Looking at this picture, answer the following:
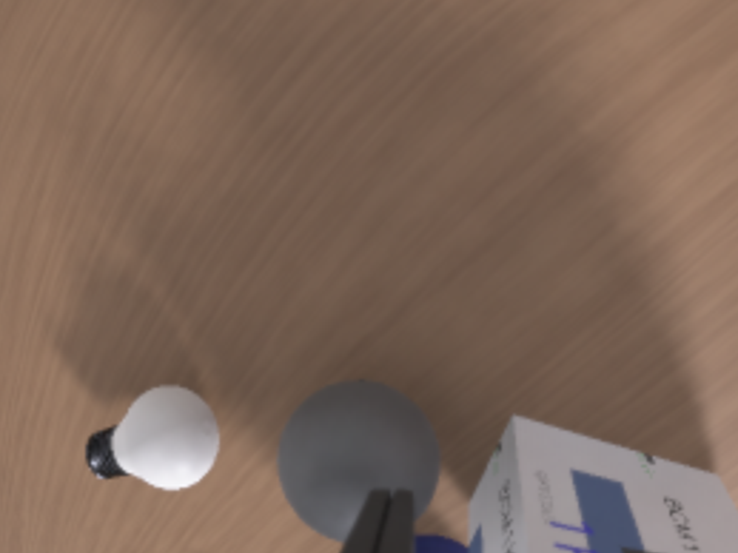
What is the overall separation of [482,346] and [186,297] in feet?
0.28

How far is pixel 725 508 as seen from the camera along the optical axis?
10.8 centimetres

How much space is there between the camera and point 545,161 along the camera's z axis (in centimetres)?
11.1

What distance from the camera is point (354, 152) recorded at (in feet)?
0.39

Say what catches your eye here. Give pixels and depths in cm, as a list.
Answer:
- bulb (158, 440): 12.6 cm
- ball (354, 454): 10.3 cm

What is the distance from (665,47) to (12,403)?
0.26 metres

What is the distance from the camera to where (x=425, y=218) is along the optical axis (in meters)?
0.12

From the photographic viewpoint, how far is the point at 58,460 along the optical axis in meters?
0.18

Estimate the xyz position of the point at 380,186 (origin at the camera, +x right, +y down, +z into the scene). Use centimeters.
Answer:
(0.2, -2.2, 12.1)

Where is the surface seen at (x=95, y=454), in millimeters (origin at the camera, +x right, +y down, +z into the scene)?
(-93, 52, 142)

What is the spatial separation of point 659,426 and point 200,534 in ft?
0.58

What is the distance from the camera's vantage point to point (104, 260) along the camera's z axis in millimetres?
144

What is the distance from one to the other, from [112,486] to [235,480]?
65mm

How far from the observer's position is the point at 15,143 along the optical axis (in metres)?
0.14

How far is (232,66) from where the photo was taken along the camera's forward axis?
0.390 feet
